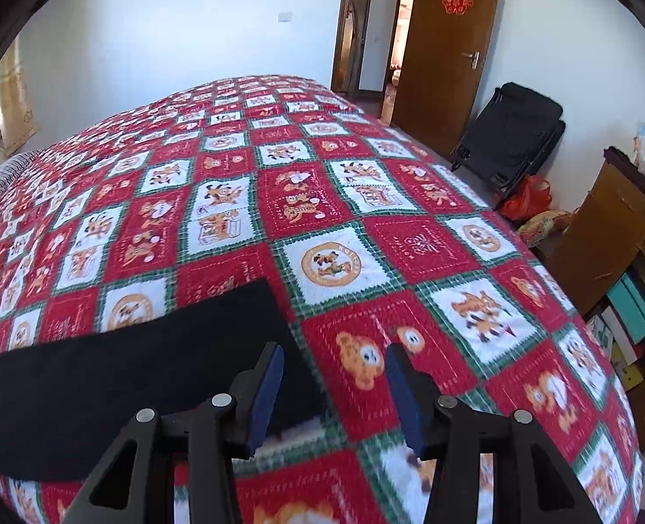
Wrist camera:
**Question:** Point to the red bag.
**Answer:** (x=527, y=198)

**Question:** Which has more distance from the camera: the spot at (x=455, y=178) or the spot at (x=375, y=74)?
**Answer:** the spot at (x=375, y=74)

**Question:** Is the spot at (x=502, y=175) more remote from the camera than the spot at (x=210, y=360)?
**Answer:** yes

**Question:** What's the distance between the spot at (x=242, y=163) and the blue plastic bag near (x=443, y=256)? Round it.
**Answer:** I'd need a view that shows the blue plastic bag, and this one doesn't.

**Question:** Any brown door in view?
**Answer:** yes

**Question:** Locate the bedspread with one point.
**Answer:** (x=373, y=250)

